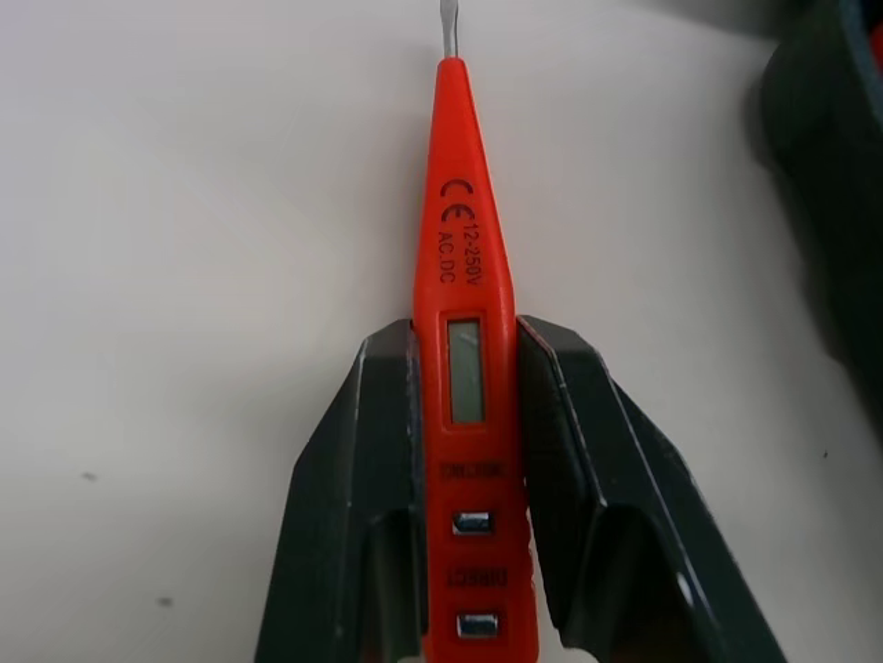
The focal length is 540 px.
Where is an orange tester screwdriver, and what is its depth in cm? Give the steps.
Location: (483, 604)
Endpoints: (416, 333), (515, 330)
Apparent size = sqrt((515 - 416)**2 + (333 - 330)**2) = 99 px
Actual size ~ 1.6 cm
Depth = focal length * actual size / apparent size = 540 * 1.6 / 99 = 8.7 cm
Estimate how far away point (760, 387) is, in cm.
10.3
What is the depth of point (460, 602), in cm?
8.0
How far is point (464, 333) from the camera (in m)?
0.09
